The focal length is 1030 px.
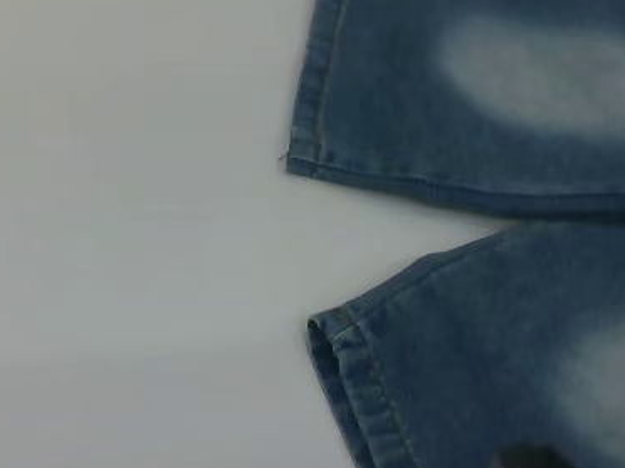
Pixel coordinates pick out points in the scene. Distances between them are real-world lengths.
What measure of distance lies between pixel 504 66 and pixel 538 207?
0.11 m

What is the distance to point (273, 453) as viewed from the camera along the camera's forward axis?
1.518 ft

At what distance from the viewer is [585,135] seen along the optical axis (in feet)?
1.92

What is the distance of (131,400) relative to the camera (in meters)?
0.47

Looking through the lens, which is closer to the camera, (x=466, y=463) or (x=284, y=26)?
(x=466, y=463)

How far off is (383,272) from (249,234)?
0.07 meters

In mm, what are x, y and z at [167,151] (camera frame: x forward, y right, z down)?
(570, -81, -46)

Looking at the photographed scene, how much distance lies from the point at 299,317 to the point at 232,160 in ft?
0.36

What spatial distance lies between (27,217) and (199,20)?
17.8cm

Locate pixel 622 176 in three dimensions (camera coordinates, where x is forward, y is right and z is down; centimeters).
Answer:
(56.3, 16.5, -3.0)

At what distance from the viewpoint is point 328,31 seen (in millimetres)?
635

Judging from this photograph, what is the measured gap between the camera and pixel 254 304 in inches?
20.21

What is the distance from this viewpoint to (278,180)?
564 millimetres

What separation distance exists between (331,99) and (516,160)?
0.362ft

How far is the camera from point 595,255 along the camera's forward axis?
0.54 meters

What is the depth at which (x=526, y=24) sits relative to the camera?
0.64 metres

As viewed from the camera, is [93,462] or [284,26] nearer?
[93,462]

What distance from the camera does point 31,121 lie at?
1.890 ft

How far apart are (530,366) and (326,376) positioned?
0.10 metres

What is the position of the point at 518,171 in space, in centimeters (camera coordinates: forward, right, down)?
(56.3, 11.0, -3.3)
